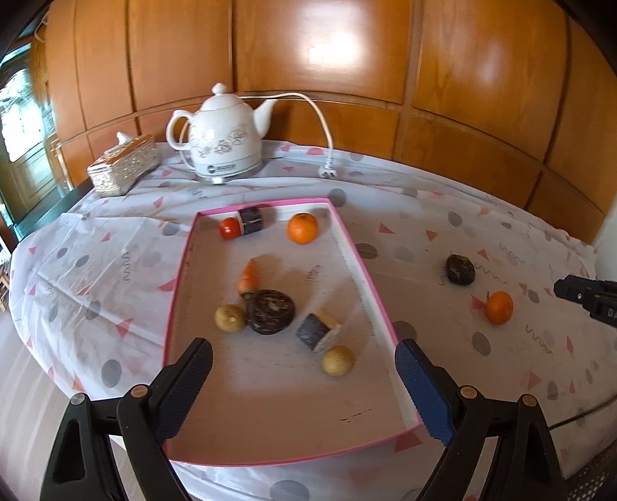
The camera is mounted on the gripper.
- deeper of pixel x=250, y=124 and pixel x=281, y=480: Pixel x=250, y=124.
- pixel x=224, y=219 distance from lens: 305mm.
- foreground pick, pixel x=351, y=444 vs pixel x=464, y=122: Pixel x=351, y=444.
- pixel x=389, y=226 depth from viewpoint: 360mm.
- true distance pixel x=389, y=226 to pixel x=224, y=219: 240mm.
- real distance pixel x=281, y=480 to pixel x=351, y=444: 62mm.
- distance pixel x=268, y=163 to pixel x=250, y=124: 114mm.
